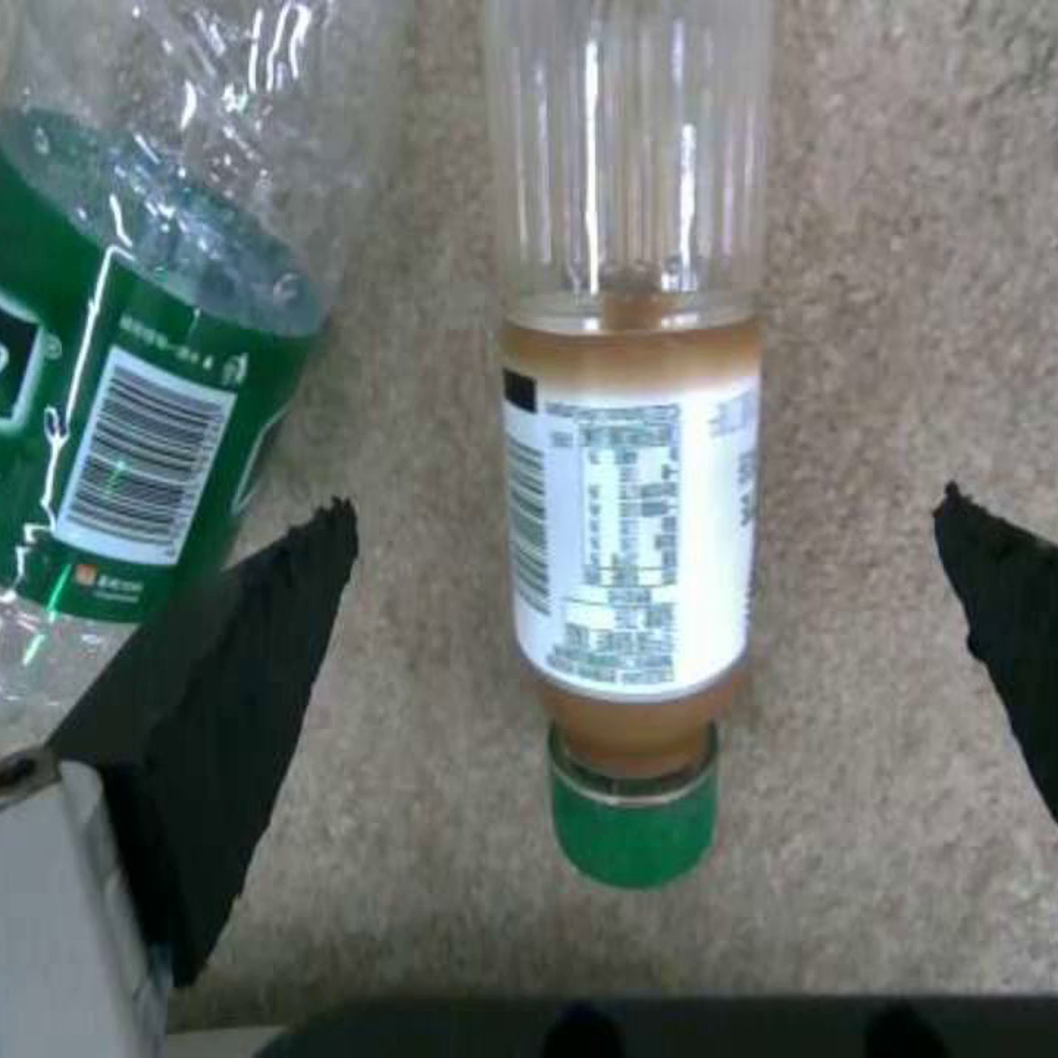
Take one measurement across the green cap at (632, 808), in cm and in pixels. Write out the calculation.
Actual span ≈ 3.6 cm
Opposite edges: (553, 808), (714, 808)
Span in pixels = 714 - 553 = 161 px
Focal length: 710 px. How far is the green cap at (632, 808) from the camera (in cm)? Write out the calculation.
Distance from the camera = focal length * actual span / span in pixels = 710 * 3.6 / 161 = 15.9 cm
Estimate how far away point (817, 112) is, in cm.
16.0
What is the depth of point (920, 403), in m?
0.176
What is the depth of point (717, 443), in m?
0.130
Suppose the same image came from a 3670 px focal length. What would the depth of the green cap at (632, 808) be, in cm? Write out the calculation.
Distance from the camera = focal length * actual span / span in pixels = 3670 * 3.6 / 161 = 82.1 cm
